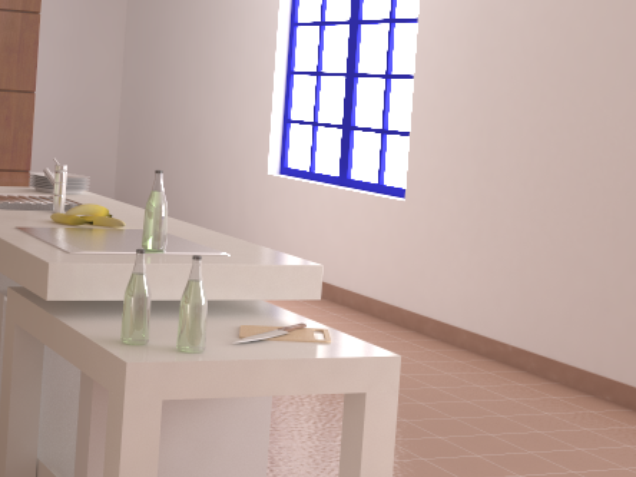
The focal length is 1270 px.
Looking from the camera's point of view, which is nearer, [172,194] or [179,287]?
[179,287]

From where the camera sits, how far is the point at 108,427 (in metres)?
3.00

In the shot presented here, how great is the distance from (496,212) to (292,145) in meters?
2.56

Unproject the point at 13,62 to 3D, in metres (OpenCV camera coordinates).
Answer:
(-1.51, -0.87, 6.17)

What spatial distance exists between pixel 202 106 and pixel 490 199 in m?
3.68

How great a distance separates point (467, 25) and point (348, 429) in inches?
158

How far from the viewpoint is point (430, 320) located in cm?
719

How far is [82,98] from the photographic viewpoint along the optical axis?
11250 millimetres

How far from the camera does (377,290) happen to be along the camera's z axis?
7.67 metres

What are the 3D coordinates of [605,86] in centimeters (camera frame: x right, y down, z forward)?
(131, -70, 601)

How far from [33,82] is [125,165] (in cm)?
507

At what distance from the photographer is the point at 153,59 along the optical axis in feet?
35.3

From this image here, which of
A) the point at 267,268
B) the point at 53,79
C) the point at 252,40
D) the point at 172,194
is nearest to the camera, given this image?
the point at 267,268

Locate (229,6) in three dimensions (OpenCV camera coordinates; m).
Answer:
(-0.66, -1.74, 9.46)

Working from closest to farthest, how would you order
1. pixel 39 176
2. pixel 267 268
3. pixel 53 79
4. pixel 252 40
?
pixel 267 268
pixel 39 176
pixel 252 40
pixel 53 79

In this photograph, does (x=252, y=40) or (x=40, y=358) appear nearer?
(x=40, y=358)

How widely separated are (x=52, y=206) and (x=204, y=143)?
5.00m

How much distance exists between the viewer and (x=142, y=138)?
10.9m

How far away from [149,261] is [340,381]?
2.11 ft

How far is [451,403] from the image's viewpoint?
5656 millimetres

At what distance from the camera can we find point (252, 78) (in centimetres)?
911

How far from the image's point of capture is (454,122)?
276 inches

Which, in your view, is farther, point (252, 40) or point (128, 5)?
point (128, 5)
